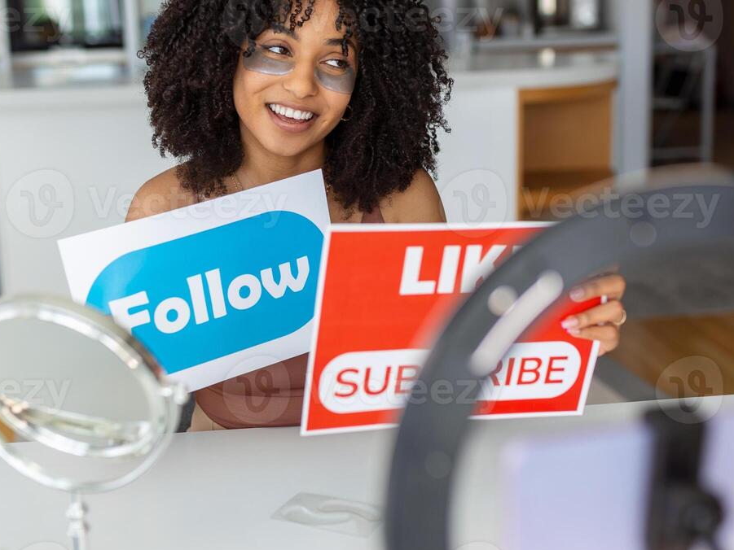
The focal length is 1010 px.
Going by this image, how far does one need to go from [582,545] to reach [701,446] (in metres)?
0.06

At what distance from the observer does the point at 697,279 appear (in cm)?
418

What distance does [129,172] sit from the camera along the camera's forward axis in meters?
2.97

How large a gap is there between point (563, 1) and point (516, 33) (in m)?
0.32

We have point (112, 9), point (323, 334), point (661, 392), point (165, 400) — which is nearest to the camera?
point (165, 400)

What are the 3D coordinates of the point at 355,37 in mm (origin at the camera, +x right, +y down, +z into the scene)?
(-15, -324, 1357)

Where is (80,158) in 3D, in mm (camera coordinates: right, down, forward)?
(-854, -348, 2949)

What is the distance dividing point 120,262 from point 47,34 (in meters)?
4.37

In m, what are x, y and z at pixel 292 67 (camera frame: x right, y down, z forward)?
(-0.10, -0.28, 1.33)

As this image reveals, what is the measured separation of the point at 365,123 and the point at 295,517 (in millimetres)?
749

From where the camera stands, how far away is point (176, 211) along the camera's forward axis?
39.8 inches

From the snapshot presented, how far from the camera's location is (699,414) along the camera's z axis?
415mm

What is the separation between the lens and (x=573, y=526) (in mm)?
411

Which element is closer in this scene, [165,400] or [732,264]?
[165,400]

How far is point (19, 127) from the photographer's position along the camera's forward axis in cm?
295

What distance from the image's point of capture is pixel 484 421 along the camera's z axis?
1.06 m

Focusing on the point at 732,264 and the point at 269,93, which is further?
the point at 732,264

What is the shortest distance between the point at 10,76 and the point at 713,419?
3437 mm

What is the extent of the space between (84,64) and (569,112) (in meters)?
2.52

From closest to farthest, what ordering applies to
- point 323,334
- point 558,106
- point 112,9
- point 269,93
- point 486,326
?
point 486,326 → point 323,334 → point 269,93 → point 558,106 → point 112,9

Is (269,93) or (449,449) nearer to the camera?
(449,449)

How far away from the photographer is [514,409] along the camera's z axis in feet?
3.42

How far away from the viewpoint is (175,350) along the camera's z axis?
1.03m
